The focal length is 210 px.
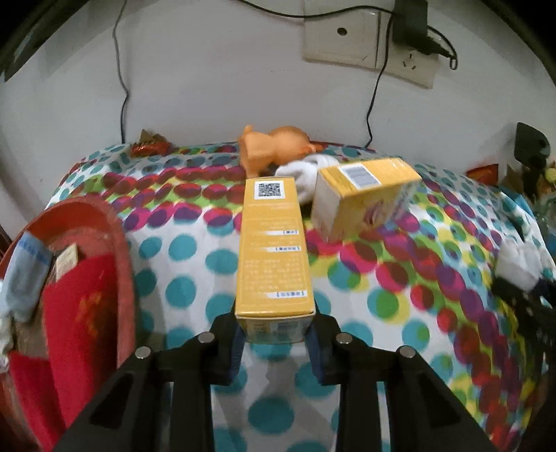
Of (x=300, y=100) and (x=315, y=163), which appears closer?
(x=315, y=163)

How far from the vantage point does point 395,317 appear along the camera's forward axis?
12.0 cm

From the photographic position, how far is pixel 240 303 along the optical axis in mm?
78

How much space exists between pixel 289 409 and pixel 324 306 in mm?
68

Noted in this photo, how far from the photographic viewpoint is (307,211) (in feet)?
0.591

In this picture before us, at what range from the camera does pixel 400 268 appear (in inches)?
5.69

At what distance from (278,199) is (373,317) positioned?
0.096 m

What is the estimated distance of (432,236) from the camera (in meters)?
0.163

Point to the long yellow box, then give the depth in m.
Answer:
(273, 250), 0.091 m

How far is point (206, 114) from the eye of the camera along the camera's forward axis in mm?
246

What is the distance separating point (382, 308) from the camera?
0.411ft

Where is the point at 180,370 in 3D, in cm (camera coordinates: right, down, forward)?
(-3.1, 4.3, 5.6)

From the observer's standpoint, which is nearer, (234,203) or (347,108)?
(234,203)

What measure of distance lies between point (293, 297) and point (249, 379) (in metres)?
0.064

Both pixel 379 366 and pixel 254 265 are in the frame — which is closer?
pixel 379 366

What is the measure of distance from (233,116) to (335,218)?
20.8 cm

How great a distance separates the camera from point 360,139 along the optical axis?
254 mm

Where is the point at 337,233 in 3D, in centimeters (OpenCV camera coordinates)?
(4.7, -0.4, 15.6)
